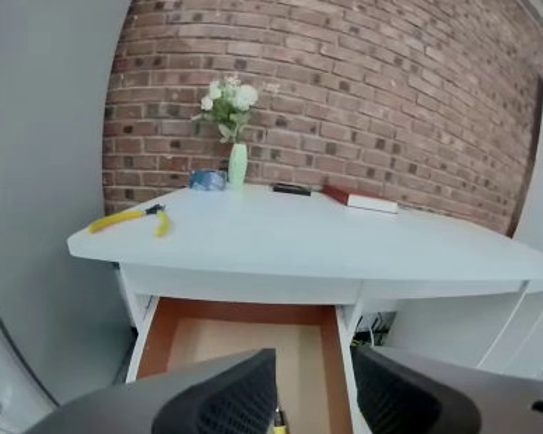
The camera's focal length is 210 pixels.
Does the spot at (382, 391) appear closer to the camera than the spot at (219, 77) in this picture? Reply YES or NO.
YES
What's the range from the camera to the spot at (322, 144), in millimetres? Leave out the unit.
727
Depth to the spot at (151, 177), please. [millimetres] Leave out the unit.
731
How far does the camera sit from the spot at (510, 219), in millimetres? Leave out the unit.
834
